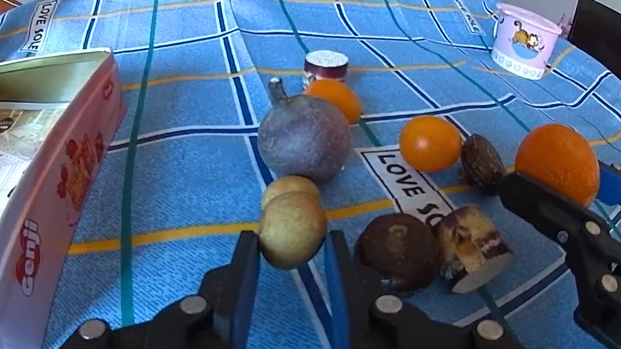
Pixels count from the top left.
1. Which sits closer to the frame's right border: the dark brown fruit at (397, 249) or the small yellow-brown fruit at (291, 230)?
[A] the small yellow-brown fruit [B] the dark brown fruit
[B] the dark brown fruit
2. Moving the pink tub at (522, 48) the least distance sideways to touch a side border, which border, right or left, would it touch?
[A] left [B] right
[B] right
